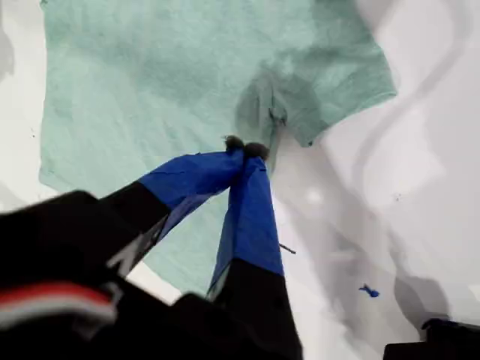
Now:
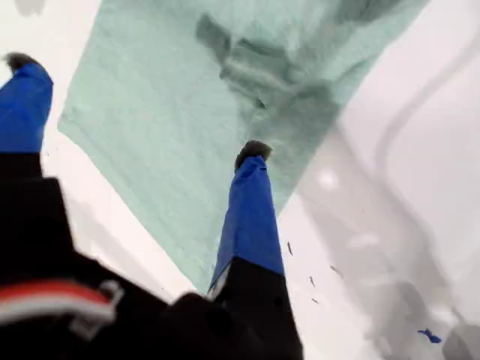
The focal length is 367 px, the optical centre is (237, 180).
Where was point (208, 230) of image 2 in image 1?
[176, 231]
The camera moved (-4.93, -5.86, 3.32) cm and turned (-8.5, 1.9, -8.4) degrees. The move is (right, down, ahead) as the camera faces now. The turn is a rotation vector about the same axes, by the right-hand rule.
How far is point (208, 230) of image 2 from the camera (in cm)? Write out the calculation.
In image 1: (176, 231)
Lens distortion: small
Corrected for the turn = (176, 231) rotated by (8.5, -1.9, 8.4) degrees = (161, 166)
Shift in y = 166 - 230 = -64 px
Pixels from centre = 166 - 180 = -14 px
Depth = (focal length * move down - pixels from centre * move ahead) / shift = (367 * (-5.86) - (-14) * 3.32) / (-64) = (-2150.62 - (-46.48)) / (-64) = -2104.14 / (-64) = 32.9 cm
